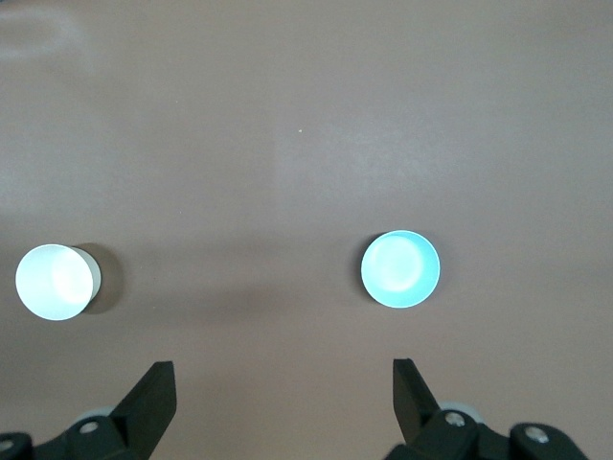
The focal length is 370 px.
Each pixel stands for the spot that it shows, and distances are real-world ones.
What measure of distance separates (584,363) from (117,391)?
0.79 metres

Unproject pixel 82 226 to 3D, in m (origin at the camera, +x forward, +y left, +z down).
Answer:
(0.603, 0.371, -0.008)

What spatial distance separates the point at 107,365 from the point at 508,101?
784mm

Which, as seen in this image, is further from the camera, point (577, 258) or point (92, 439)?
point (577, 258)

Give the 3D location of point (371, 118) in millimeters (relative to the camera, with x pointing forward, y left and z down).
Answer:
(581, -98, -178)

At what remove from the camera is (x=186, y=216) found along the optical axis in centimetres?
60.0

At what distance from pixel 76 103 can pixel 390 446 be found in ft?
2.51

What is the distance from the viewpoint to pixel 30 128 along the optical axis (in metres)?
0.59

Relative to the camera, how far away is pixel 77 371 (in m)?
0.62

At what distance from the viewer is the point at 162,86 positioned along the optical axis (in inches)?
22.92

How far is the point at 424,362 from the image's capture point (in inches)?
24.19

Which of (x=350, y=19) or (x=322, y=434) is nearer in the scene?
(x=350, y=19)

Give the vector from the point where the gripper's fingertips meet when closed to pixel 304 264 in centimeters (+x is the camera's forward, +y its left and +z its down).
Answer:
(44.0, -0.3, -0.5)

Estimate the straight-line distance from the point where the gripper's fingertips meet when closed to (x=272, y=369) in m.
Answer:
0.49

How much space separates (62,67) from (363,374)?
694mm

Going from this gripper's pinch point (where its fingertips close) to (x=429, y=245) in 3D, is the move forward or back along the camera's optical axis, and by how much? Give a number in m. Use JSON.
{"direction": "forward", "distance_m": 0.402}

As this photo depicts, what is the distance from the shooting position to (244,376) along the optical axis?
620mm

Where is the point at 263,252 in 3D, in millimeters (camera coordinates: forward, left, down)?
(603, 73, 34)

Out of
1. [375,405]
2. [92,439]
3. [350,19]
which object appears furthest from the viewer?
[375,405]

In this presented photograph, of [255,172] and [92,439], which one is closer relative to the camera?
[92,439]

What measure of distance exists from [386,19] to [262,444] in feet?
2.37

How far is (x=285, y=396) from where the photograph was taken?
0.62 meters

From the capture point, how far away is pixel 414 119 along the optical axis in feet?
1.90

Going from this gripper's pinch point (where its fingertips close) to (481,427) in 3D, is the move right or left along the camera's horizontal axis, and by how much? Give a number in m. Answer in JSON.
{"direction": "right", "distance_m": 0.059}

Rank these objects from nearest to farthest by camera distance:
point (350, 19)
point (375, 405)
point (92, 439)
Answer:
point (92, 439)
point (350, 19)
point (375, 405)

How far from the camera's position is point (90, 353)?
621mm

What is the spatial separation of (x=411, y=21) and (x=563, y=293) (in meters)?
0.50
